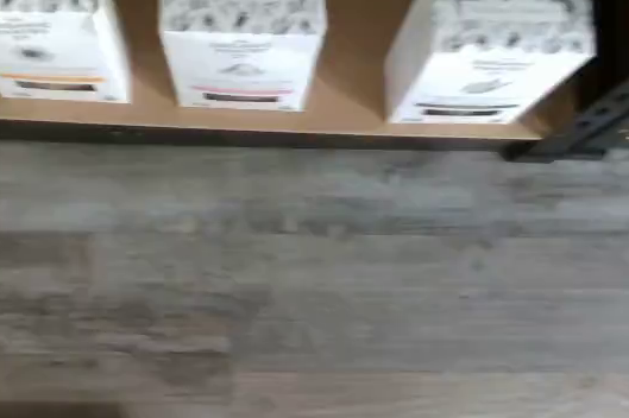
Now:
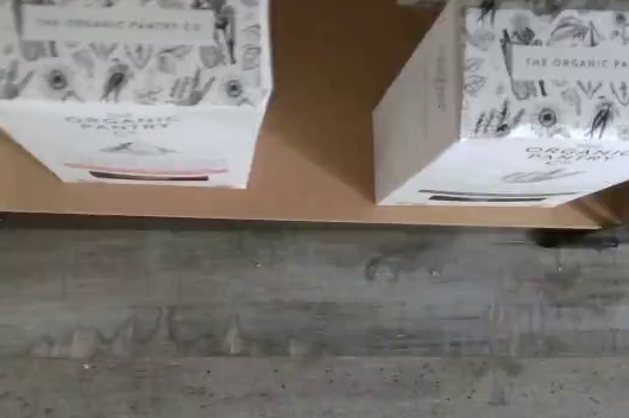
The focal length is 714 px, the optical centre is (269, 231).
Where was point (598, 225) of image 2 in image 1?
[540, 136]
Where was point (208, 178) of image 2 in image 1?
[279, 99]
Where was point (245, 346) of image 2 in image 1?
[299, 227]
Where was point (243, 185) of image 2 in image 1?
[299, 108]
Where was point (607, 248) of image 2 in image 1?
[552, 162]
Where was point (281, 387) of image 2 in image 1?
[323, 255]
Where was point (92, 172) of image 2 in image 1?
[205, 94]
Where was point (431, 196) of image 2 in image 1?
[423, 110]
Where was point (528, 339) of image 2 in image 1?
[498, 225]
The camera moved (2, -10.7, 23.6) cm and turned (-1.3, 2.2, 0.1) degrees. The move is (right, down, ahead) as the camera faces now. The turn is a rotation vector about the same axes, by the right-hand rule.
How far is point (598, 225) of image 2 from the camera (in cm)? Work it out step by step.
Same point in image 1: (540, 136)
Lens distortion: small
With the camera's turn undone = (540, 136) rotated by (1.3, -2.2, -0.1) degrees = (510, 120)
Shift in y = 120 − 225 = -105 px
Pixels from centre = 120 − 231 = -111 px
Depth = (focal length × move down − pixels from centre × move ahead) ÷ shift = (714 × (-10.7) − (-111) × 23.6) ÷ (-105) = (-7639.8 − (-2619.6)) ÷ (-105) = -5020.2 ÷ (-105) = 47.8 cm
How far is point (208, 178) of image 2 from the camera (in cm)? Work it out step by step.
Same point in image 1: (279, 99)
Lens distortion: small
With the camera's turn undone = (279, 99) rotated by (1.3, -2.2, -0.1) degrees = (251, 82)
Shift in y = 82 − 178 = -96 px
Pixels from centre = 82 − 231 = -149 px
Depth = (focal length × move down − pixels from centre × move ahead) ÷ shift = (714 × (-10.7) − (-149) × 23.6) ÷ (-96) = (-7639.8 − (-3516.4)) ÷ (-96) = -4123.4 ÷ (-96) = 43.0 cm
